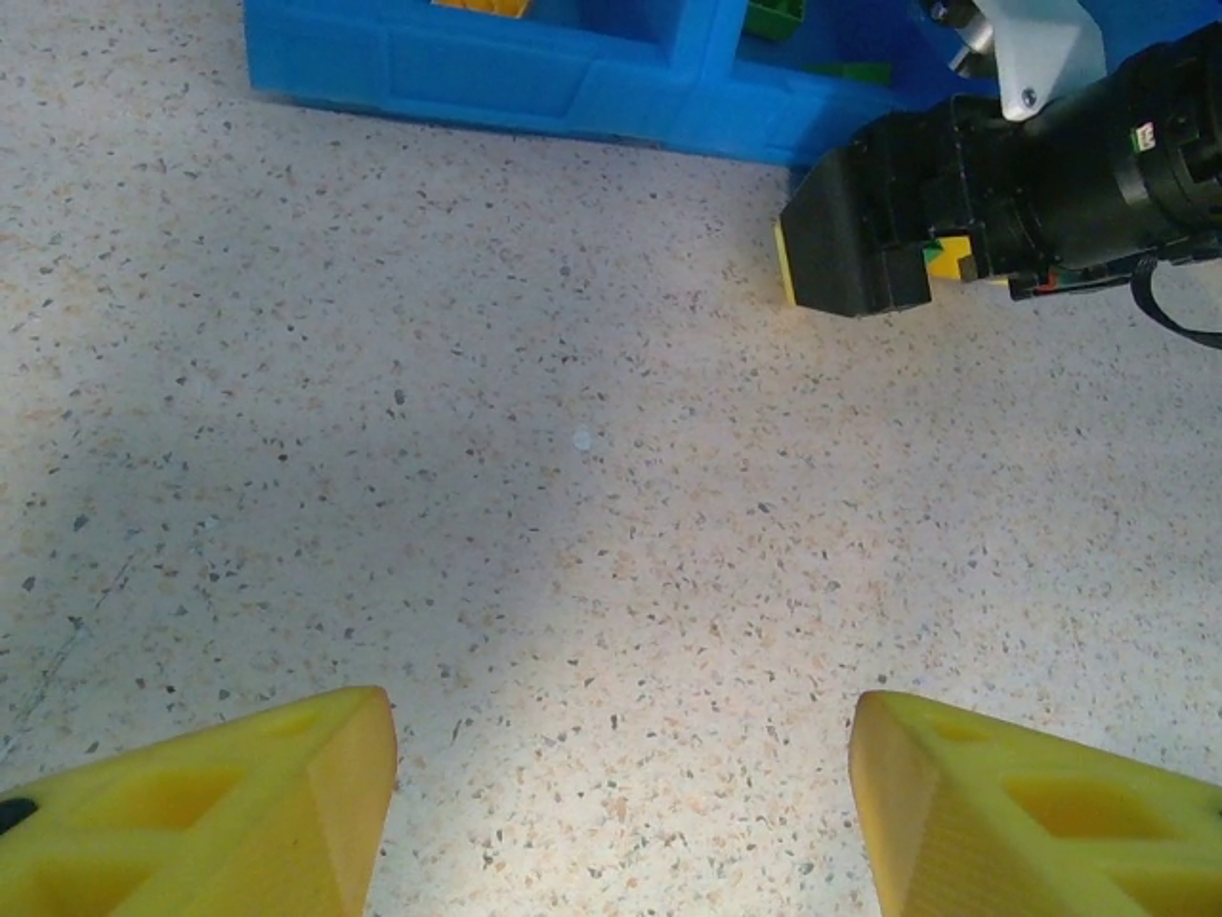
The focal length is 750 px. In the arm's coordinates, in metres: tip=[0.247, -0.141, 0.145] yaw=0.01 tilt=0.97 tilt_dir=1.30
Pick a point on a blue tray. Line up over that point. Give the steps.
Blue tray: pixel (669, 75)
Going straight down, the gripper lands at: (446, 771)
Offset right in the image ~ 0.046 m
Offset up in the image ~ 0.231 m
Image right, in the arm's axes = (cos(yaw), sin(yaw)) = (cos(0.01), sin(0.01)) = (1.000, 0.010)
Image up, in the arm's axes = (-sin(yaw), cos(yaw)) = (-0.010, 1.000)
Move = offset right * image right + offset up * image up = 0.046 * (1.000, 0.010) + 0.231 * (-0.010, 1.000) = (0.044, 0.231) m
New position = tip + move = (0.247, -0.141) + (0.044, 0.231) = (0.291, 0.090) m
Distance to move = sqrt(0.044**2 + 0.231**2) = 0.235 m
Lined up already (within 0.02 m)? 0.235 >= 0.02, so no
